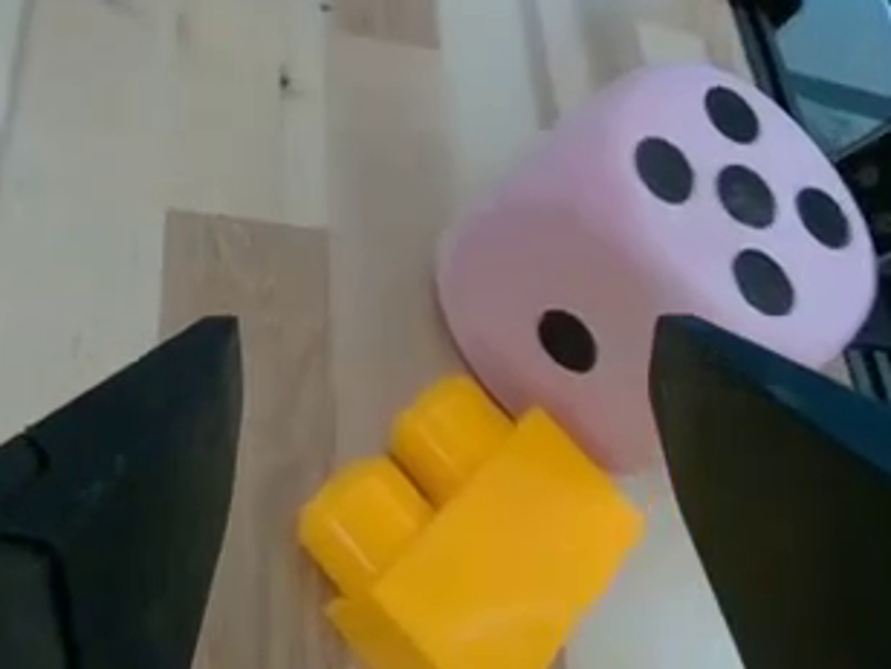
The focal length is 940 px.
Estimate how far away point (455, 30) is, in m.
0.325
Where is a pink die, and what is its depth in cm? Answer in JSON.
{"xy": [675, 212], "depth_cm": 20.7}
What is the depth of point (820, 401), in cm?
8.2
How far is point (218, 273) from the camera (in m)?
0.247
